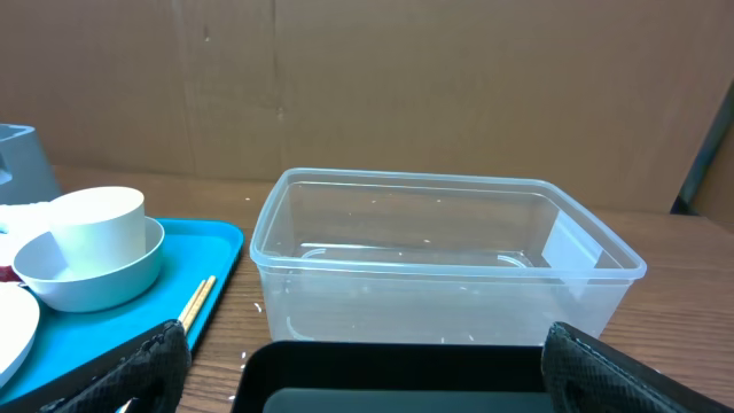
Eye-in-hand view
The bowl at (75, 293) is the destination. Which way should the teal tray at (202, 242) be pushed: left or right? left
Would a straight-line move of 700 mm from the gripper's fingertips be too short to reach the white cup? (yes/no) no
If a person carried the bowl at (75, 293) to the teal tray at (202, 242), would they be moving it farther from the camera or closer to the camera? farther
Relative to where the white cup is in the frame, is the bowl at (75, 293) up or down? down
